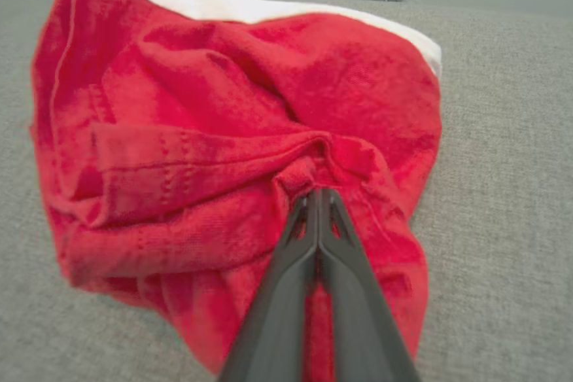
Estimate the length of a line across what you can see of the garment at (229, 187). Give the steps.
Actual size ≈ 13.3 cm
Edge pixels: (185, 340), (283, 2)
Apparent size = √((283 - 185)² + (340 - 2)²) = 352 px
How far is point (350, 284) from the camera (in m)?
0.069
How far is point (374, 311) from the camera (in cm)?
6.3
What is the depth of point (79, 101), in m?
0.108
